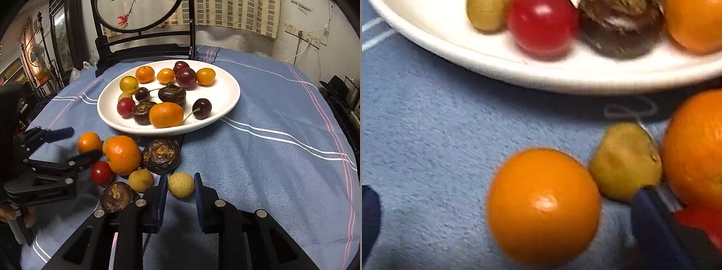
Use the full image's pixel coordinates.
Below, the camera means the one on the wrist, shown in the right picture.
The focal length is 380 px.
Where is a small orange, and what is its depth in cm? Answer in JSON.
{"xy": [544, 208], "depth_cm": 10.3}
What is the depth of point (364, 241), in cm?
9.4
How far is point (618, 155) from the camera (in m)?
0.124
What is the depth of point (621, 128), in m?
0.131
